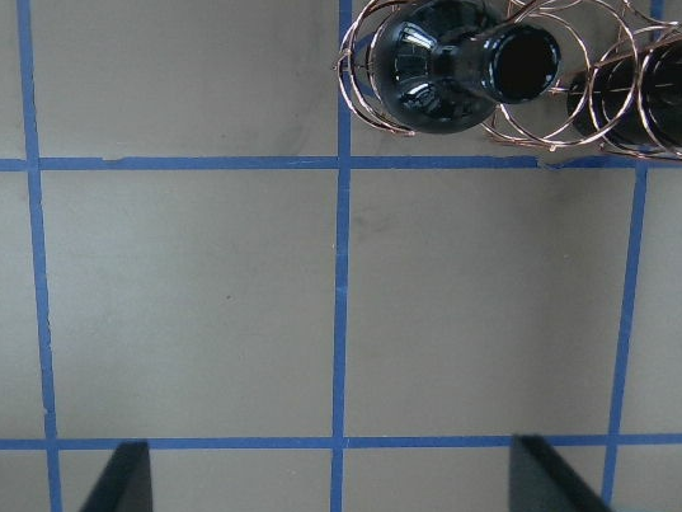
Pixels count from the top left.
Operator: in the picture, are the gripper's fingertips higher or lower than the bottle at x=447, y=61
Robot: lower
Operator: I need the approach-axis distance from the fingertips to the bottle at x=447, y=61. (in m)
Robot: 0.11
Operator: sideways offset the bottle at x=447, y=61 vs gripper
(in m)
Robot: 0.06 to the right
